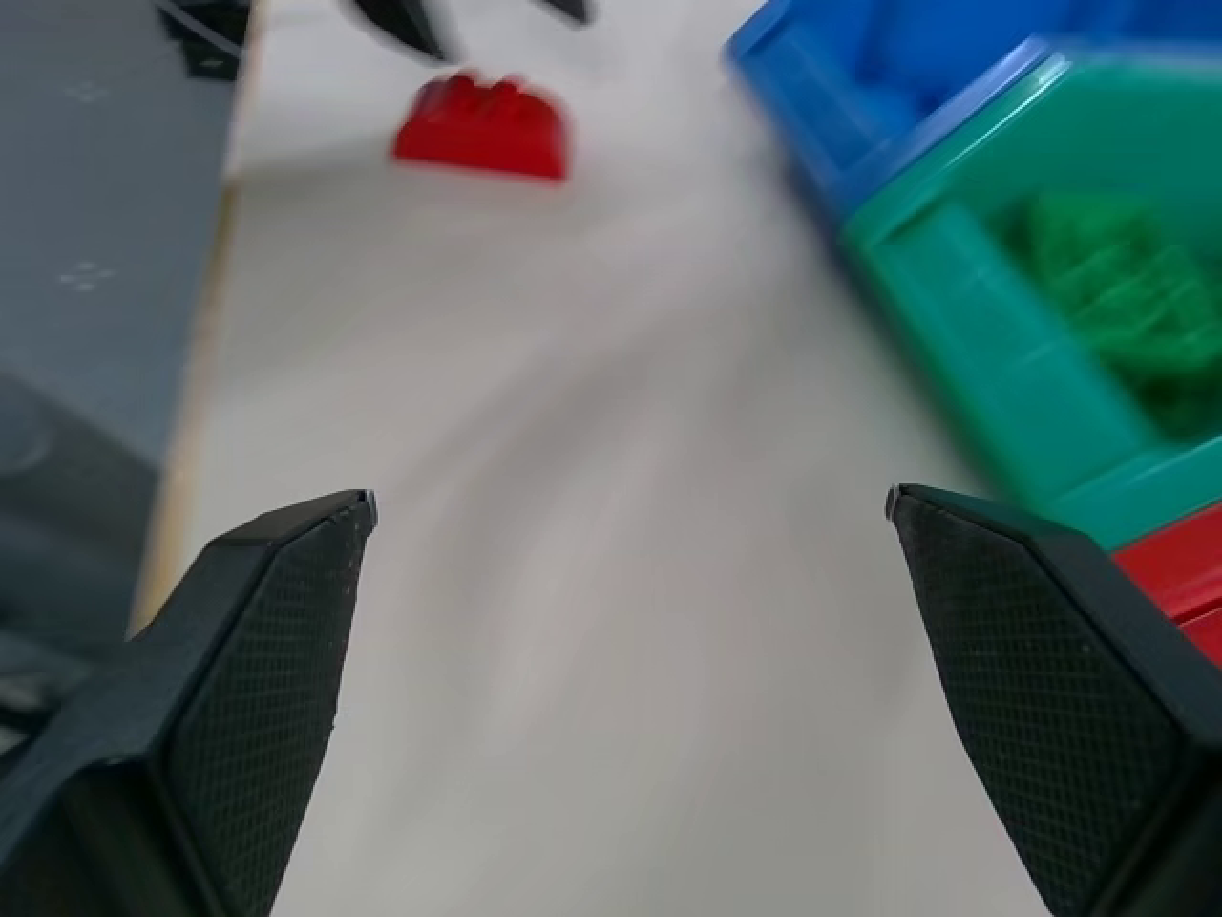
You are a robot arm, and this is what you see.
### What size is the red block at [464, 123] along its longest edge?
53 millimeters

